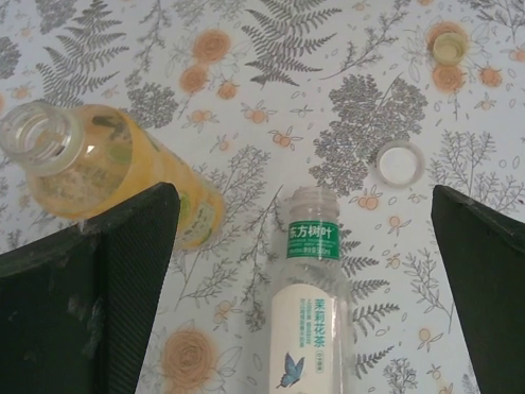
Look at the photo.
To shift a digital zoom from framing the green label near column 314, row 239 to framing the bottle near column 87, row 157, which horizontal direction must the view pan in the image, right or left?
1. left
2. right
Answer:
1. left
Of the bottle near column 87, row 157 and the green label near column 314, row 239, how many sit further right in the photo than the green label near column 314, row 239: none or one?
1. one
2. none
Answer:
2. none
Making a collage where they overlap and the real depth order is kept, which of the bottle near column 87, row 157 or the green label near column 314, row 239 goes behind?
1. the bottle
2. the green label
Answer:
2. the green label
